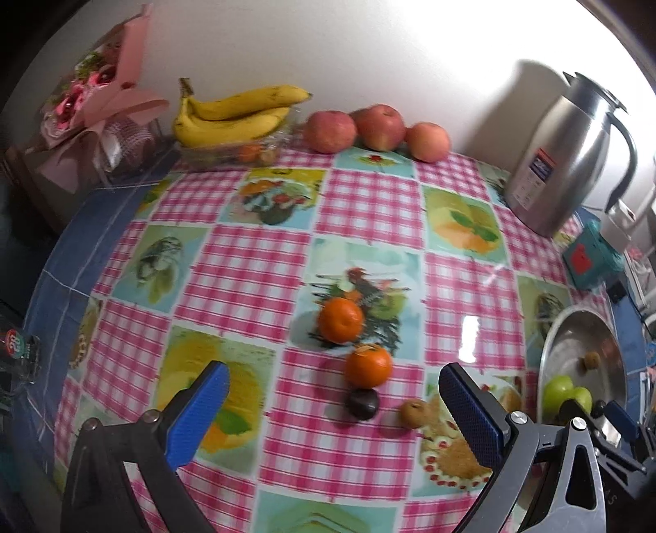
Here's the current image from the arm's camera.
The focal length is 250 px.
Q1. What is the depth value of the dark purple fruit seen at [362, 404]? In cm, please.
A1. The depth is 17.0 centimetres.

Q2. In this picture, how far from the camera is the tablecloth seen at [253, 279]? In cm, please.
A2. 24.0 centimetres from the camera.

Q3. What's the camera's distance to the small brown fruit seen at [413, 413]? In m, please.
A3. Estimated at 0.164 metres.

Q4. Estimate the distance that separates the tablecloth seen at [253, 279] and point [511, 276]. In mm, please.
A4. Estimated: 290 millimetres.

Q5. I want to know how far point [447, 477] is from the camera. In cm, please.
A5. It's about 15.3 centimetres away.

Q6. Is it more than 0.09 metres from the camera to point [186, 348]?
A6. yes

